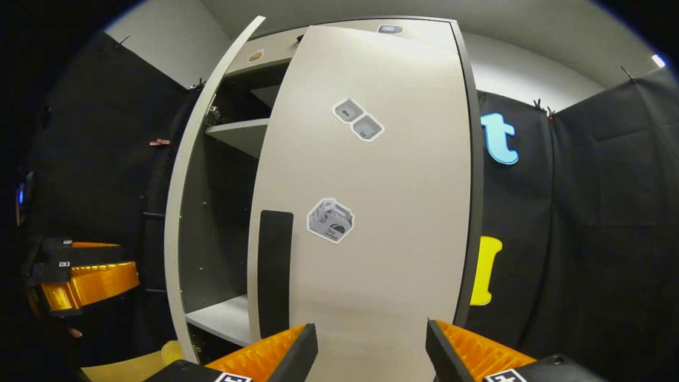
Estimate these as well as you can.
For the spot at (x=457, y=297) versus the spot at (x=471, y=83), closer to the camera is the spot at (x=457, y=297).
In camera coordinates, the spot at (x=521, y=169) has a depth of 0.764 m.
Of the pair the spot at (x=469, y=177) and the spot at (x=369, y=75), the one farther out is the spot at (x=369, y=75).
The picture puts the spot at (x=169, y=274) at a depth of 0.342 m.
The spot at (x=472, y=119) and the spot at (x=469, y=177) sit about 0.103 m from each other.
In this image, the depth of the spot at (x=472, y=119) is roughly 0.287 m.
